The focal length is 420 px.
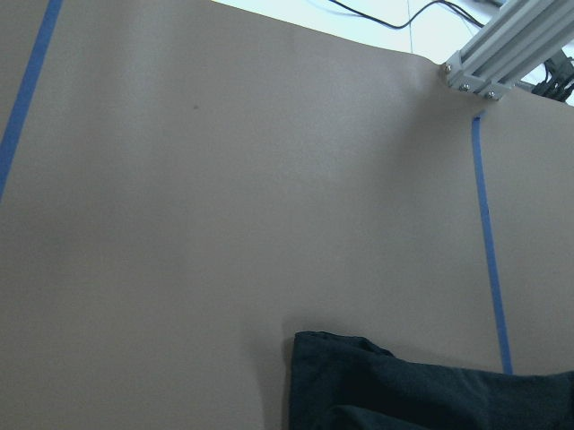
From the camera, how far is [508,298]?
1.219 ft

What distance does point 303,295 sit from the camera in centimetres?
31.7

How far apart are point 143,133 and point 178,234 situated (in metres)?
0.09

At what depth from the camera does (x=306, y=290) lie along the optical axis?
31.9 cm

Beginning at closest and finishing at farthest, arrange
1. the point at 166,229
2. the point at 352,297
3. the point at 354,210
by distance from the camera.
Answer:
the point at 166,229 < the point at 352,297 < the point at 354,210

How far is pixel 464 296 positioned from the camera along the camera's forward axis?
0.36 meters

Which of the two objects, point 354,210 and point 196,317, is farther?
point 354,210

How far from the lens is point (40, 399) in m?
0.25

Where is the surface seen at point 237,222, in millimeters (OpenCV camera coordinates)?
(-39, 4, 320)

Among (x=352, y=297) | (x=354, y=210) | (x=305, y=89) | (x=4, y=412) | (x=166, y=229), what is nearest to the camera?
(x=4, y=412)

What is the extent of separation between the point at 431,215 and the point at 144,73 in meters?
0.28

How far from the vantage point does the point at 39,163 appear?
0.29 m

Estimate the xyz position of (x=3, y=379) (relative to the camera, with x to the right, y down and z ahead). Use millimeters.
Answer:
(-168, 96, 245)

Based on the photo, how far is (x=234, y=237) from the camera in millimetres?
316

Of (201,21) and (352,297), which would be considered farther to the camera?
(201,21)

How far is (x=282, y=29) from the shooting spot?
0.40 metres

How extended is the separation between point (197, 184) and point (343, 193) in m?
0.12

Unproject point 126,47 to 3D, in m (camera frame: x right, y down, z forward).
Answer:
(-0.132, -0.139, 0.342)

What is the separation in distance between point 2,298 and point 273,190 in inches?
7.83

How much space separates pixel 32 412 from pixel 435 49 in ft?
2.08

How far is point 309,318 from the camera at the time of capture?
31.2 cm

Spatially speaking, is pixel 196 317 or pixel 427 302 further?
pixel 427 302

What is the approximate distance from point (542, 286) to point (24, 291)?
0.42 metres
